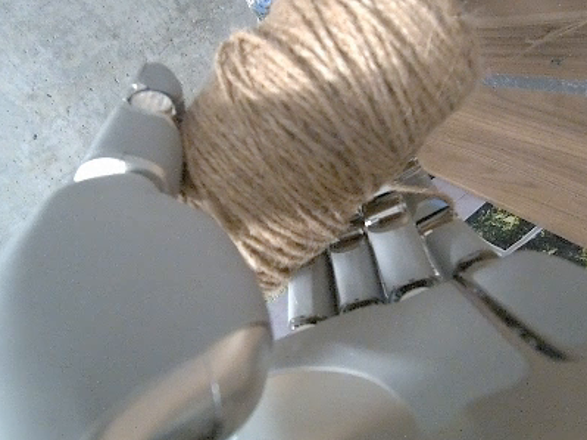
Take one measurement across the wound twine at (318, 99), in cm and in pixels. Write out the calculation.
Actual size ≈ 5.8 cm
Edges: (242, 31), (399, 171)
Size in pixels = √((399 - 242)² + (171 - 31)²) = 210 px
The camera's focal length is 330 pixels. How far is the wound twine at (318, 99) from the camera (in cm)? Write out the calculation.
Distance from the camera = focal length × actual size / size in pixels = 330 × 5.8 / 210 = 9.1 cm
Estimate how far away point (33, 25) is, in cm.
68.6
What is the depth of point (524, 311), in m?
0.063
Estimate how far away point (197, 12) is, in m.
0.783
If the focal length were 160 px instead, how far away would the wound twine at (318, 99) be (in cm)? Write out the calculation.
Distance from the camera = focal length × actual size / size in pixels = 160 × 5.8 / 210 = 4.4 cm
